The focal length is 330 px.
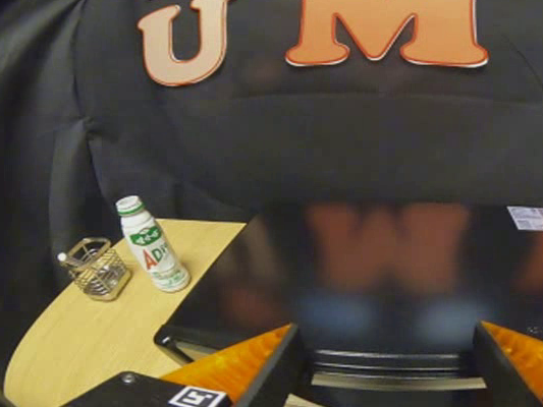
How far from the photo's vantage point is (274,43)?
0.617 meters

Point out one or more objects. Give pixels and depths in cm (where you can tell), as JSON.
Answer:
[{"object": "green label", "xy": [153, 244], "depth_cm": 50.4}, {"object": "little wire basket", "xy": [96, 269]}, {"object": "door handle bar", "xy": [394, 399]}, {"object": "black toaster oven", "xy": [430, 277], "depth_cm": 20.3}]

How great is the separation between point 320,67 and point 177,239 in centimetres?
50.8

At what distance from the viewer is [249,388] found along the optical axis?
0.316 feet

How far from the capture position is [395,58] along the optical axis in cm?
52.9

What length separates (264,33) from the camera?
61.4 cm

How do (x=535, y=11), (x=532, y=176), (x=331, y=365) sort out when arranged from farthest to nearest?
1. (x=532, y=176)
2. (x=535, y=11)
3. (x=331, y=365)

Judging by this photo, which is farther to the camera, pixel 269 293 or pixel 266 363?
pixel 269 293

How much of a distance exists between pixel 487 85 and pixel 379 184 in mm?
318

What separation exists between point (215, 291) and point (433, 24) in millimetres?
585

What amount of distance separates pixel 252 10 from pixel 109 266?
0.633 m

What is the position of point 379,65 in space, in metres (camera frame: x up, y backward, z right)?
(0.299, -0.549, 0.179)

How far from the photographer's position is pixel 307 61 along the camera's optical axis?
1.979 feet

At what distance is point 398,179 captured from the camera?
63.6 centimetres

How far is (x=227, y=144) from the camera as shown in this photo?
781mm

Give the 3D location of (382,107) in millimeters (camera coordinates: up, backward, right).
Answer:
(213, -584, 199)

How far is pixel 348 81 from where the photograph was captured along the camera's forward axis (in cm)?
59.0

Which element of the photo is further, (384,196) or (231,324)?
(384,196)
